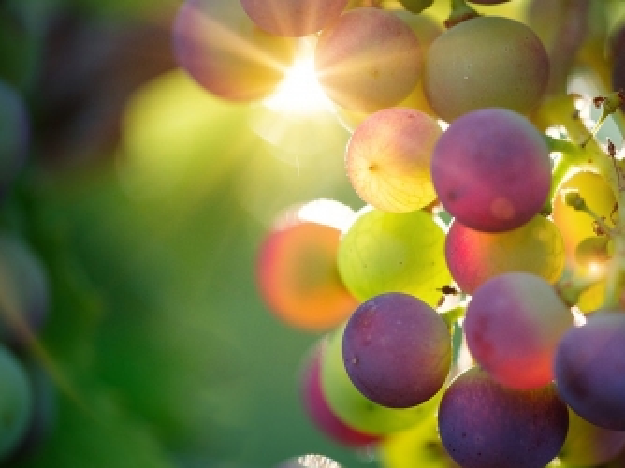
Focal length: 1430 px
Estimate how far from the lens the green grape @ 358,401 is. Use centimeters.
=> 19.1 centimeters, roughly.
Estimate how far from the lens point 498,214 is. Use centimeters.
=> 15.4 centimeters, roughly.
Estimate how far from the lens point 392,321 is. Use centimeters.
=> 16.1 centimeters, roughly.
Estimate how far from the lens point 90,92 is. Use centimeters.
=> 24.1 centimeters, roughly.
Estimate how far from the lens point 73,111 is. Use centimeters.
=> 24.7 centimeters, roughly.
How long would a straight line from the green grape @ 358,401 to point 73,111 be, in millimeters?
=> Roughly 87 millimeters.
